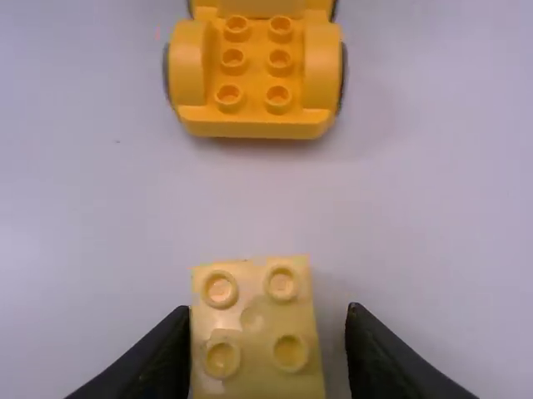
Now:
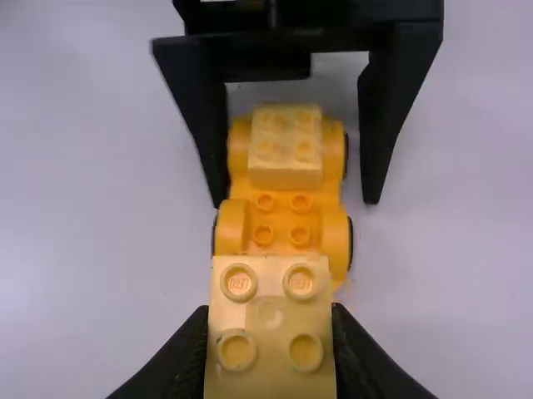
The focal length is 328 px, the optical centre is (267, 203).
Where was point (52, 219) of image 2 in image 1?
out of view
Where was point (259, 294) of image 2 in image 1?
moved
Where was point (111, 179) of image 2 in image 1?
[60, 29]
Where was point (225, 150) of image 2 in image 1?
out of view
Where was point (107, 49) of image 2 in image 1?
out of view
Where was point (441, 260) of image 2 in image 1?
[463, 117]
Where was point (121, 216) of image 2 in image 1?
[70, 68]
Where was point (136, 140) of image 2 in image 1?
out of view
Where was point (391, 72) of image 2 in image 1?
out of view
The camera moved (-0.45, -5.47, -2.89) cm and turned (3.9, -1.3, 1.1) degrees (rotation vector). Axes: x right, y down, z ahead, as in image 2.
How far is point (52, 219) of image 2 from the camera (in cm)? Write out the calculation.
In image 1: out of view, so can't triangulate
Estimated depth ≈ 17.6 cm
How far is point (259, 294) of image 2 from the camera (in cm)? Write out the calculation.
In image 1: it moved, so can't triangulate
Estimated depth ≈ 8.5 cm
